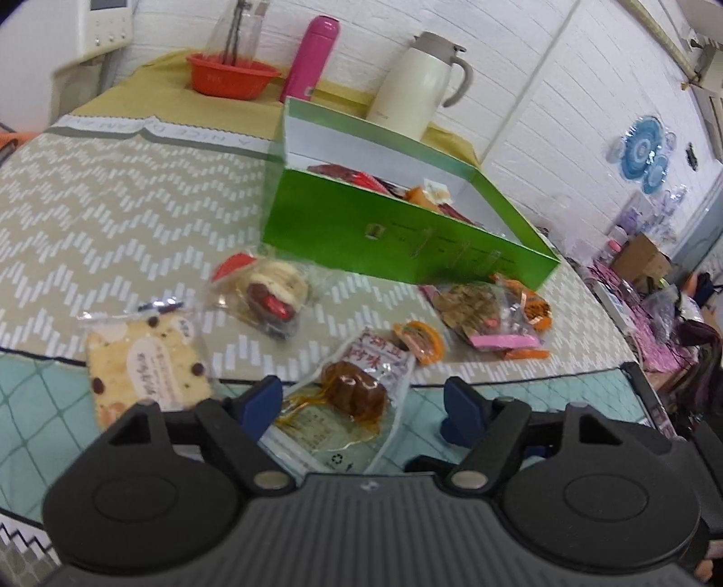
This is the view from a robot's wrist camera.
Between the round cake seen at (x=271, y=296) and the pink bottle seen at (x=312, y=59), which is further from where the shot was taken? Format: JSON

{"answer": "pink bottle"}

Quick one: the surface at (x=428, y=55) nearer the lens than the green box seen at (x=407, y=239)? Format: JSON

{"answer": false}

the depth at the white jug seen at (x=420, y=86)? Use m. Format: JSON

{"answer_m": 0.577}

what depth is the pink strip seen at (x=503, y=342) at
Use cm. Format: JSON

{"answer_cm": 23.1}

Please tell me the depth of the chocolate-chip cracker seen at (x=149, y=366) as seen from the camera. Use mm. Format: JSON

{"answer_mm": 125}

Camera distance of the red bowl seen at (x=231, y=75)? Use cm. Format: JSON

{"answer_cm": 42.1}

